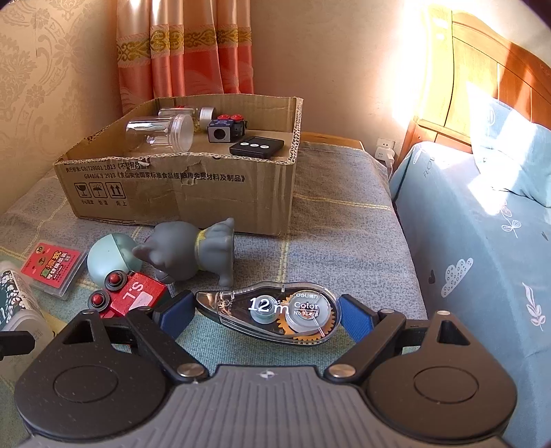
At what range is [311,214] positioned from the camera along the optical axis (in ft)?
0.886

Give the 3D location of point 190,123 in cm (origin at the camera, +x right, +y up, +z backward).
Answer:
(-10.7, 16.0, -32.8)

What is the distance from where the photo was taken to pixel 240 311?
13.2 cm

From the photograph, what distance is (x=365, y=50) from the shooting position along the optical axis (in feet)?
2.562

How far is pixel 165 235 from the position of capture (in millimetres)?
181

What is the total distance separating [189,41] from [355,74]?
0.680 metres

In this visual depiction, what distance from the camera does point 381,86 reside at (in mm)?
877

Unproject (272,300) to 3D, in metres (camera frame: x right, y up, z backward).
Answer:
(0.003, -0.034, -0.134)

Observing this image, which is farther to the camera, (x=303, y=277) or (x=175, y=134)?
(x=175, y=134)

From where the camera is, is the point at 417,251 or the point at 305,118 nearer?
the point at 417,251

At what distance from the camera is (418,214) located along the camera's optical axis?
755mm

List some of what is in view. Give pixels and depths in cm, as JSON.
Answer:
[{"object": "checked blanket", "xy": [344, 213], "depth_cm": 27.4}, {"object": "correction tape dispenser", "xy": [275, 312], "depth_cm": 12.9}]

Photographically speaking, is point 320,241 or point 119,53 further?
point 119,53

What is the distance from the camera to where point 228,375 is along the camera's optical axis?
5.5cm

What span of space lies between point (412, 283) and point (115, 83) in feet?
2.351

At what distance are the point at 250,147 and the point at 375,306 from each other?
0.235 meters

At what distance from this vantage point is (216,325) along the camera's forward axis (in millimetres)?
176

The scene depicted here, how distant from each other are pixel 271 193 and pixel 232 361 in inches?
5.01
